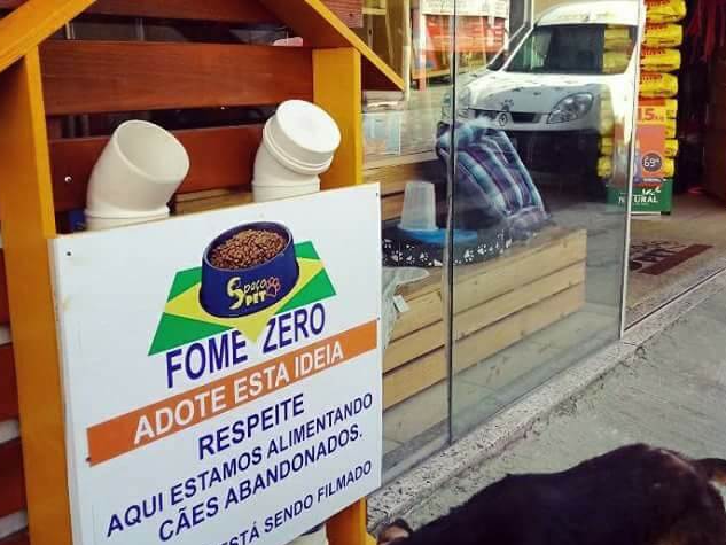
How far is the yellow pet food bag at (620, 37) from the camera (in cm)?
570.7
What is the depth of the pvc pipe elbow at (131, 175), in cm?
232.0
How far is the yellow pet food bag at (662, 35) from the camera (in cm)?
1002.3
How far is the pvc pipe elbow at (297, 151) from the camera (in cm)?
274.2
